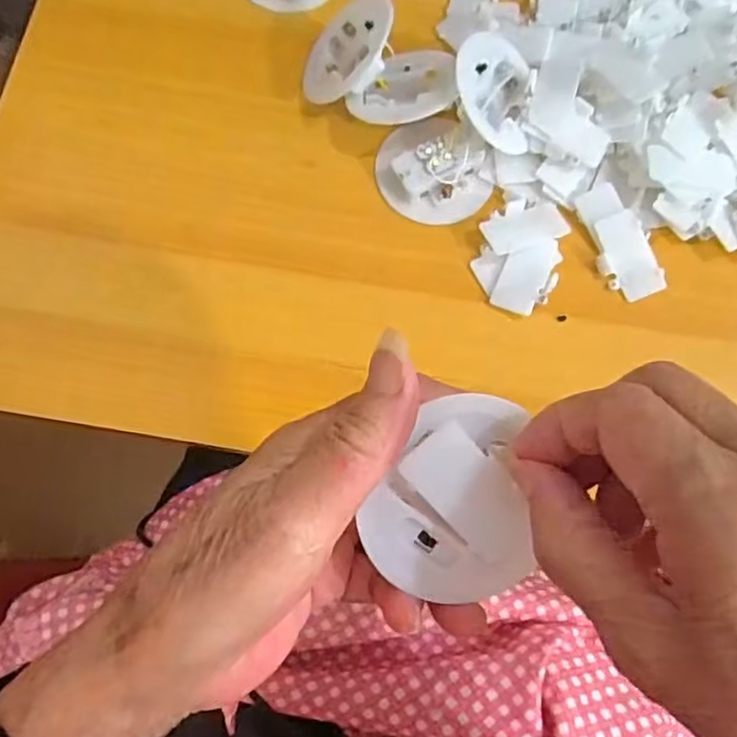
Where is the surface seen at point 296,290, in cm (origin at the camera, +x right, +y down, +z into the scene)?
(-3.9, -4.3, 36.6)

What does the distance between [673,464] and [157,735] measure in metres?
0.162

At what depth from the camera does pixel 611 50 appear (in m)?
0.377

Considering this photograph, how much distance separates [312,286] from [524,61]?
0.579 feet

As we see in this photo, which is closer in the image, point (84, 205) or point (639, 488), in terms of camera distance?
point (639, 488)

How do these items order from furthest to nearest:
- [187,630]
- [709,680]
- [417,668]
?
[417,668]
[187,630]
[709,680]

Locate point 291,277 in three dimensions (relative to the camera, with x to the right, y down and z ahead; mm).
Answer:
(-42, -50, 368)

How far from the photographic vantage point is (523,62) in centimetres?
38.1

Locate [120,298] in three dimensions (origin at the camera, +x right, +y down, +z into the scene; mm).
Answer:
(-130, -37, 352)

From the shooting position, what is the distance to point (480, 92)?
0.370m

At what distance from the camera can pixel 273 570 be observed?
171 mm

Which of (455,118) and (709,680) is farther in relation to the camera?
(455,118)

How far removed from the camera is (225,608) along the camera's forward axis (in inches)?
6.66

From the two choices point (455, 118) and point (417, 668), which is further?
point (455, 118)

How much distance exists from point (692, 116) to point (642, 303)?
10.4cm

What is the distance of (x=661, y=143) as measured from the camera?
0.358 metres

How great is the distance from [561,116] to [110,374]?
27.9cm

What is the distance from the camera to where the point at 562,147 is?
1.215 feet

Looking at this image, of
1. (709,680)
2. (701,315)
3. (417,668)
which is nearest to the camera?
(709,680)

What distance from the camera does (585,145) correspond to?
37.0 centimetres

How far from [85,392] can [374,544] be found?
0.656ft

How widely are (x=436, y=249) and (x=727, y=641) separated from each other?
0.870ft

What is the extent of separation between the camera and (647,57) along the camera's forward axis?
370mm
